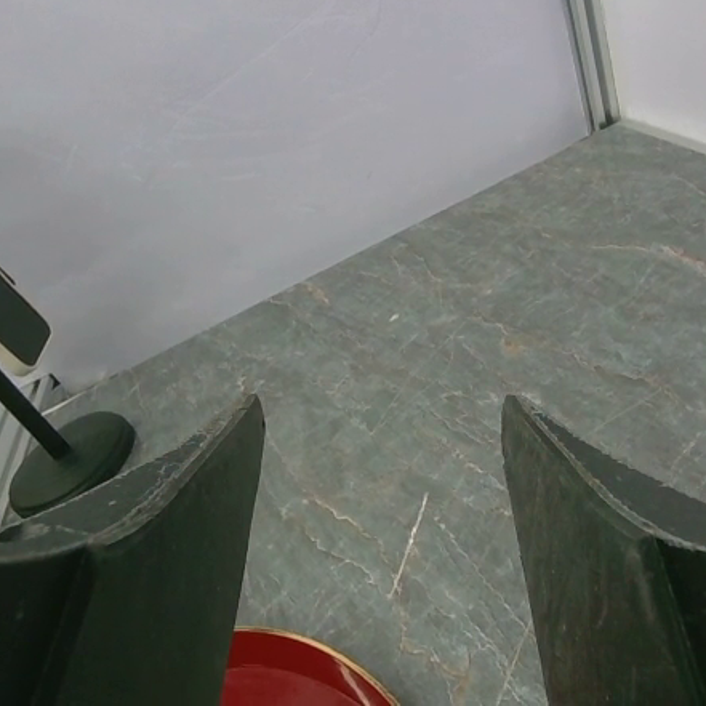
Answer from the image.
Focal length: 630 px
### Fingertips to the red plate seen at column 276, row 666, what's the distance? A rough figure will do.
approx 9 inches

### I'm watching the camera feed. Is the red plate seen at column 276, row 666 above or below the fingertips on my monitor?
below

